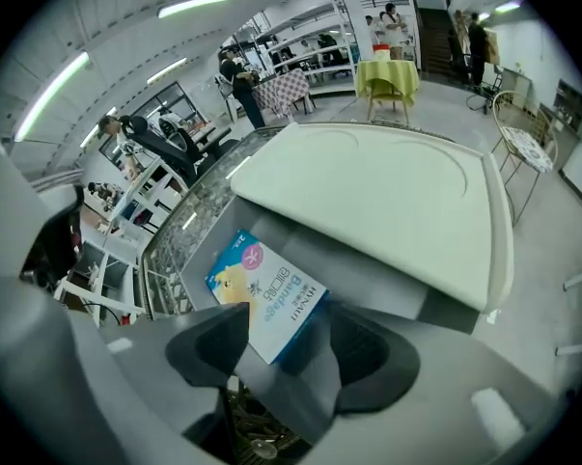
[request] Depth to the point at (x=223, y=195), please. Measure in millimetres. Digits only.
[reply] 337
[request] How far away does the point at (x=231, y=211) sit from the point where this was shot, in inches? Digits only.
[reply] 6.8
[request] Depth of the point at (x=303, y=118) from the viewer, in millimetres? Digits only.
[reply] 2064
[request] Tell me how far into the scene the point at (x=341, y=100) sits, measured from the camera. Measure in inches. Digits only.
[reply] 81.2
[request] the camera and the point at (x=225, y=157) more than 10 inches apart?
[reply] yep
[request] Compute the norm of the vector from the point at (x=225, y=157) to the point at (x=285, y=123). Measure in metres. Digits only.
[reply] 2.444
